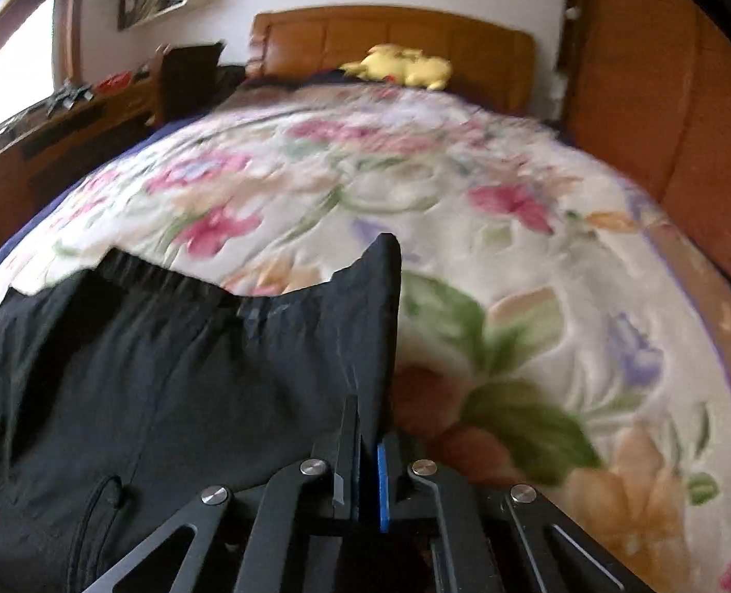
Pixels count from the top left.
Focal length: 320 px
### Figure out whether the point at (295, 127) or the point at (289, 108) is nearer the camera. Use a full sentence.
Between the point at (289, 108) and the point at (295, 127), the one more in the foreground is the point at (295, 127).

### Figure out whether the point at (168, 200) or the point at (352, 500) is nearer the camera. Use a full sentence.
Between the point at (352, 500) and the point at (168, 200), the one more in the foreground is the point at (352, 500).

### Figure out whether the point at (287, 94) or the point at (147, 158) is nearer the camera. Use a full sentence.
Between the point at (147, 158) and the point at (287, 94), the one more in the foreground is the point at (147, 158).

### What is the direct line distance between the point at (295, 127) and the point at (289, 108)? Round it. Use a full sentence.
A string stretched from the point at (295, 127) to the point at (289, 108) would measure 0.27 metres.

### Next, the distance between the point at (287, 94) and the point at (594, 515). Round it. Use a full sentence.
Measured in 3D, the distance from the point at (287, 94) to the point at (594, 515) is 1.44 metres.

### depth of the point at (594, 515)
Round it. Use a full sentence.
From the lens, the point at (594, 515) is about 0.13 metres away.

